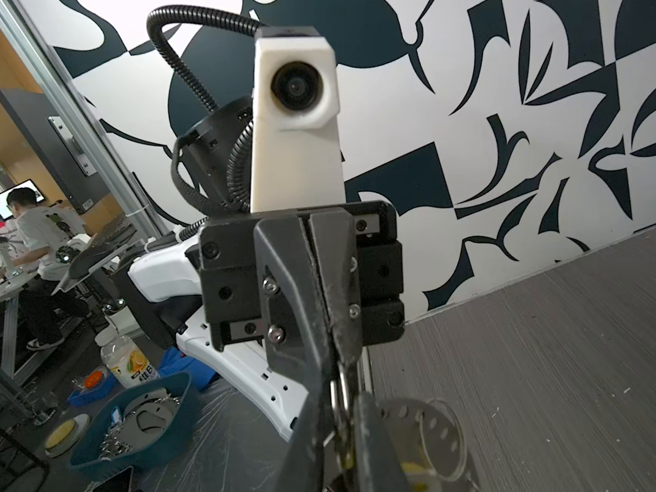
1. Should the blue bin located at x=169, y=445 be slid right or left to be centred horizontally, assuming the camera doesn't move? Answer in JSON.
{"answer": "right"}
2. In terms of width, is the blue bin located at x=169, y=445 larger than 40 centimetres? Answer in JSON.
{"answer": false}
